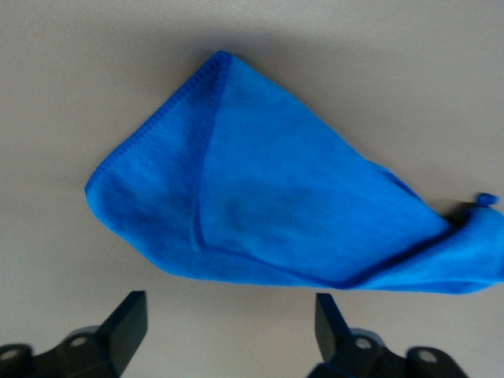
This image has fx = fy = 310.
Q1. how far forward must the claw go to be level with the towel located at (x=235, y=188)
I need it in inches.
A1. 2.3 in

